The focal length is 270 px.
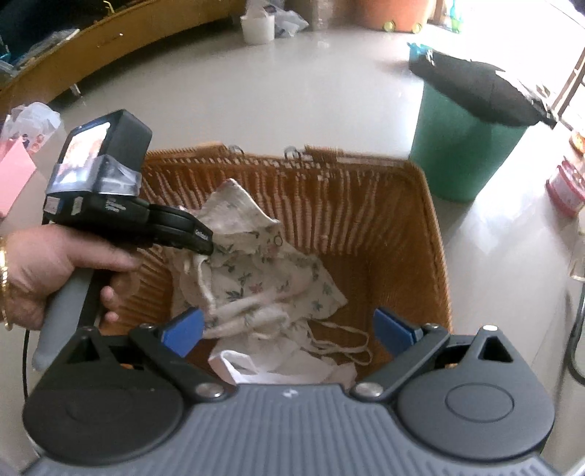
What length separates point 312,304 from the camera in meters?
0.36

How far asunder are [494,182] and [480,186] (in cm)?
19.7

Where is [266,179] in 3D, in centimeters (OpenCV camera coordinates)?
(-2.8, -8.3, 32.8)

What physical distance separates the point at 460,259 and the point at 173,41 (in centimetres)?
183.9

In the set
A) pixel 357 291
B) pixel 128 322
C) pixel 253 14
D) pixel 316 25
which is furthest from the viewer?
pixel 316 25

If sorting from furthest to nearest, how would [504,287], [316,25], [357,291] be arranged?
[316,25], [504,287], [357,291]

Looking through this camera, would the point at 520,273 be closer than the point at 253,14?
Yes

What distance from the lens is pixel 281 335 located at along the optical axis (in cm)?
31.5

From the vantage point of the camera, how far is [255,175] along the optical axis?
0.33 m

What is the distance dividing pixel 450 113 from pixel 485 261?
1.035 ft

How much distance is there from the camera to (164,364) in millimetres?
66

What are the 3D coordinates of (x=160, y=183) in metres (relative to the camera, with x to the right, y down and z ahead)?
(-0.177, -0.086, 0.337)

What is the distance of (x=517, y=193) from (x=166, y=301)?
902 mm

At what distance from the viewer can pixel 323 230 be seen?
1.253ft

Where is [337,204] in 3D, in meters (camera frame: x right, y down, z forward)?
(0.062, -0.055, 0.345)

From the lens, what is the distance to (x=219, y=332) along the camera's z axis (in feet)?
0.98

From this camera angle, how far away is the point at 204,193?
0.35m

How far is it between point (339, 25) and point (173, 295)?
1.76m

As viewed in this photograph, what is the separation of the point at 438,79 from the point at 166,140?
718mm

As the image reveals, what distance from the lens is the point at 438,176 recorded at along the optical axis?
509 millimetres

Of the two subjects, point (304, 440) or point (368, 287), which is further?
point (368, 287)

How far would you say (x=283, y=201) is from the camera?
349 millimetres

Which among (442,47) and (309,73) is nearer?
(309,73)
